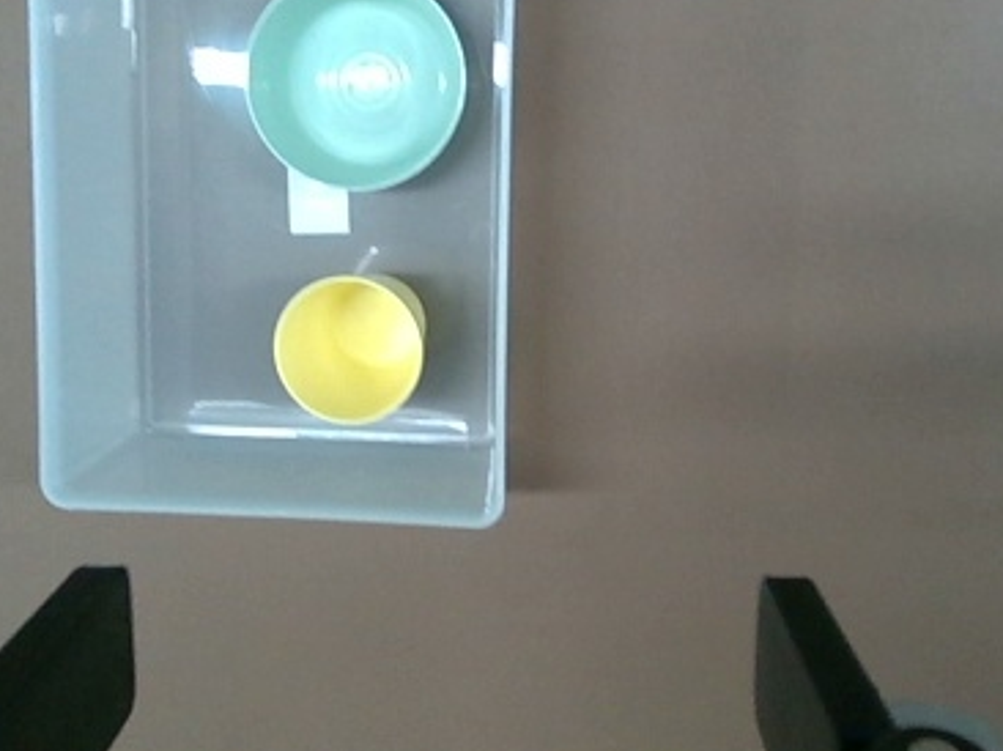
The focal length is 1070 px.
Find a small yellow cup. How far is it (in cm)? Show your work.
Location: (352, 333)
Opposite edges: (275, 349), (423, 349)
Span in pixels = 423 - 275 = 148 px
Physical span ~ 8.0 cm
Distance = focal length * physical span / span in pixels = 1070 * 8.0 / 148 = 57.8 cm
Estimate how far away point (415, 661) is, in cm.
64.0
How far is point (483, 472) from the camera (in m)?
0.583
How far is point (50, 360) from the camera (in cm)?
54.6
